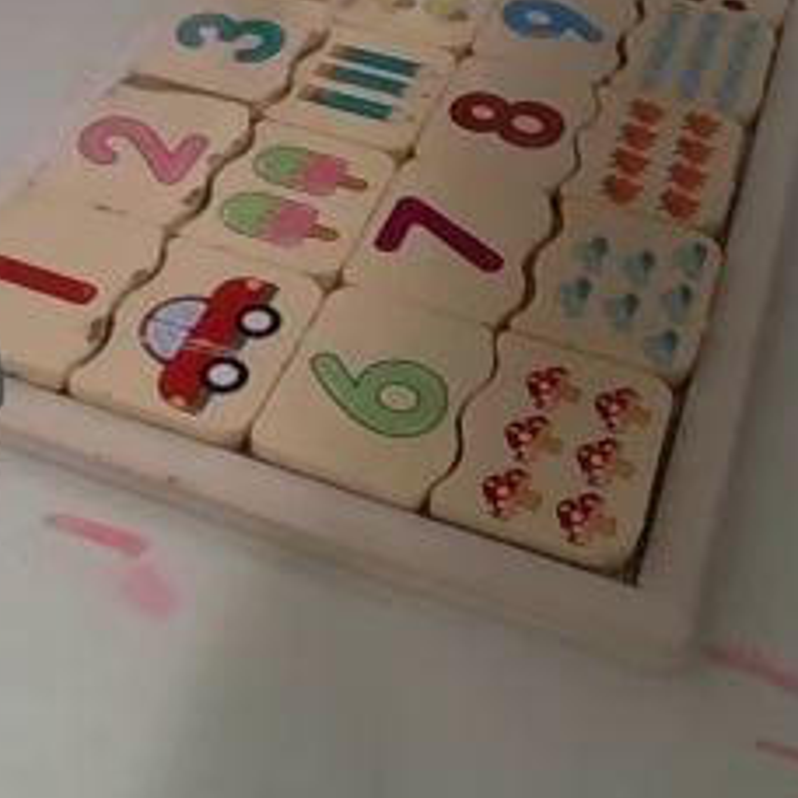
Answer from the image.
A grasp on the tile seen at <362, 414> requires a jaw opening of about 2.6 cm.
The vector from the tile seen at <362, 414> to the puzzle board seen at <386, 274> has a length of 3.0 cm.
